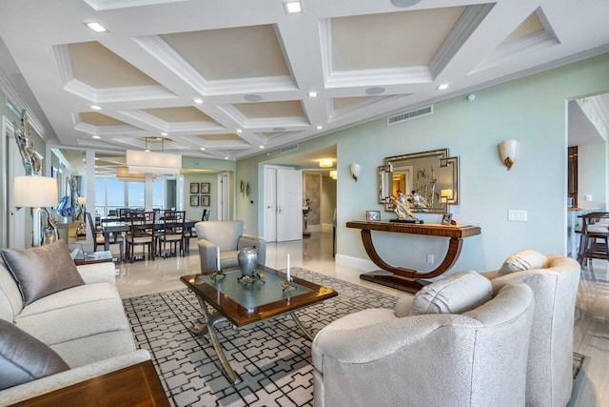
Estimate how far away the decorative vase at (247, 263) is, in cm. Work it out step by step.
Edges: (248, 247), (248, 276)
True size ≈ 25.9 cm
Size in the image = 276 − 247 = 29 px
Focal length ≈ 280 px
Depth = focal length × true size ÷ size in the image = 280 × 25.9 ÷ 29 = 250.1 cm
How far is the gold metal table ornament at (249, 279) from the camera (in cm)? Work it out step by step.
Edges: (237, 280), (265, 277)
True size ≈ 25.3 cm
Size in the image = √((265 − 237)² + (280 − 277)²) = 28 px
Depth = focal length × true size ÷ size in the image = 280 × 25.3 ÷ 28 = 253.0 cm
